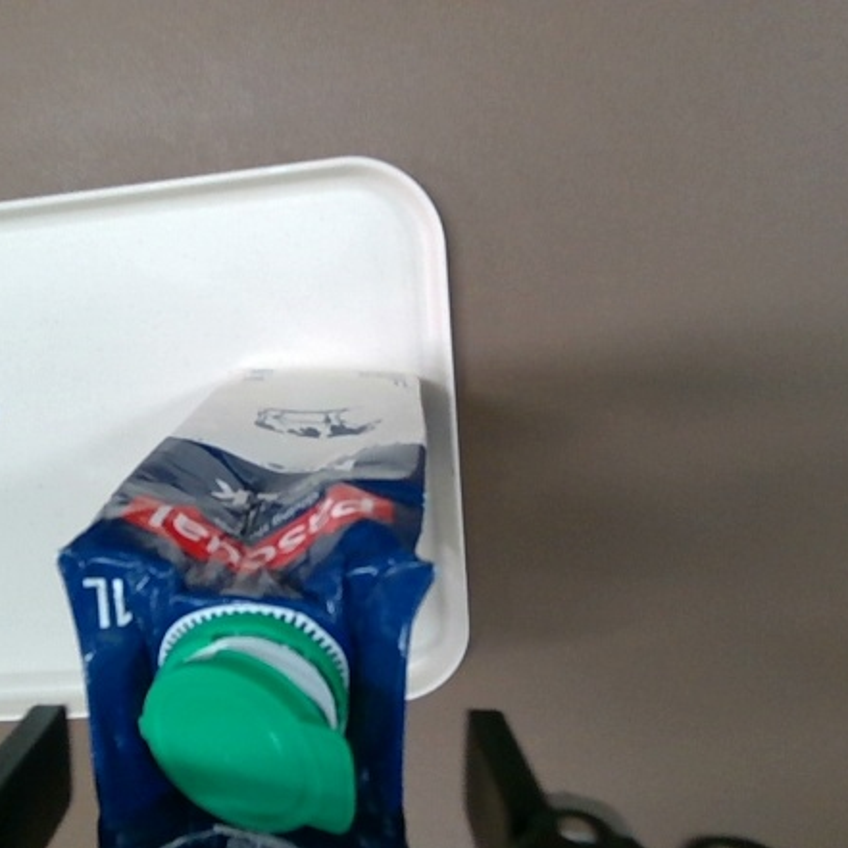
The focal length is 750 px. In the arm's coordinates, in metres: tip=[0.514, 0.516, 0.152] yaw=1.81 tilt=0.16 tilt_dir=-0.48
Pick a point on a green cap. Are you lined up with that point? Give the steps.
Green cap: pixel (247, 739)
Spot straight below the gripper: (275, 735)
Offset right in the picture ≈ 0.003 m
Offset up in the picture ≈ 0.024 m
Picture right, in the arm's axes = (cos(yaw), sin(yaw)) = (cos(1.81), sin(1.81)) = (-0.237, 0.972)
Picture up, in the arm's axes = (-sin(yaw), cos(yaw)) = (-0.972, -0.237)
Move = offset right × picture right + offset up × picture up = 0.003 × (-0.237, 0.972) + 0.024 × (-0.972, -0.237) = (-0.024, -0.003) m
Target = tip + move = (0.514, 0.516) + (-0.024, -0.003) = (0.490, 0.513) m
Length of the move = √((-0.024)² + (-0.003)²) = 0.024 m
Lined up (within 0.02 m)? 0.024 ≥ 0.02, so no
